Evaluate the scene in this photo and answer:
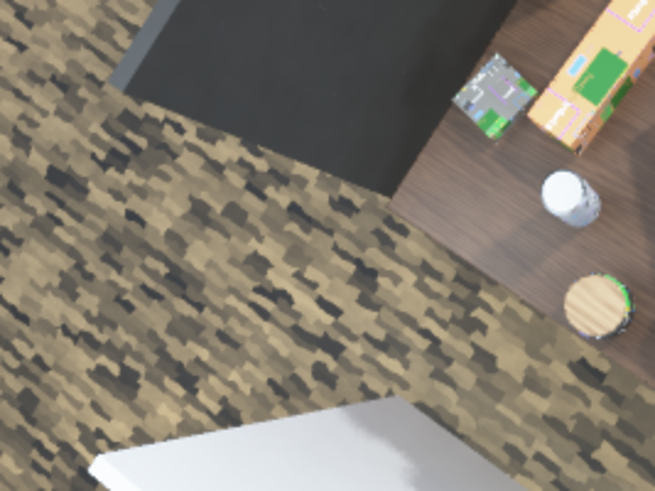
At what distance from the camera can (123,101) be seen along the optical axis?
2247 millimetres

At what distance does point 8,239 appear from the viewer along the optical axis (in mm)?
2332

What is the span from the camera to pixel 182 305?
7.022ft

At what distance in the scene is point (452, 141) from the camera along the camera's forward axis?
124.0 centimetres

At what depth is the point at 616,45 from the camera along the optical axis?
42.95 inches

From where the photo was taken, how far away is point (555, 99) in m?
1.115
